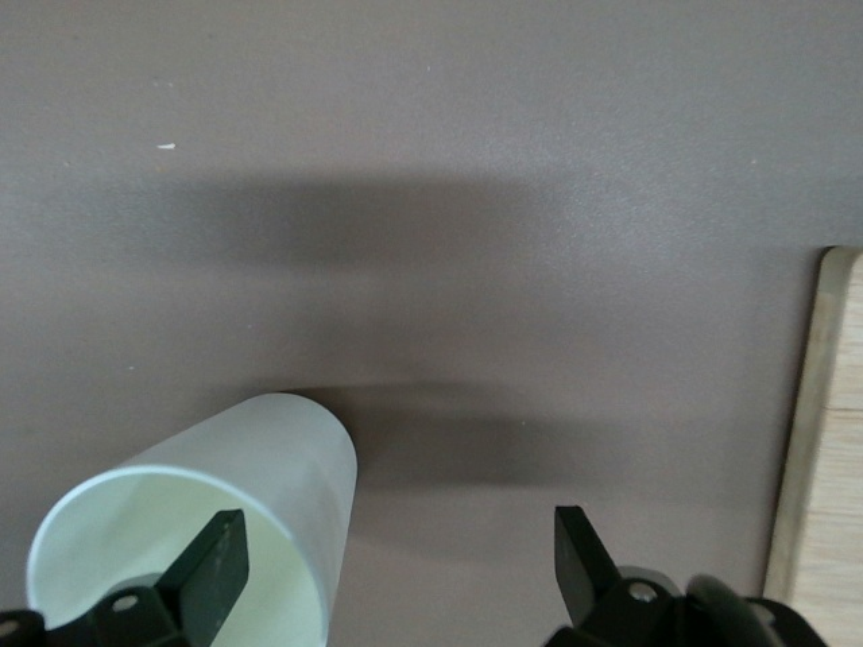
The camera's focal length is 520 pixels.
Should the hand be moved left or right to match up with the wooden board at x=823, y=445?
right
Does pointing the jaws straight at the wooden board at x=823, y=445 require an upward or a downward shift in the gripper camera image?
up
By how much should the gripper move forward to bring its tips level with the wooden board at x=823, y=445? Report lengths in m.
0.010 m
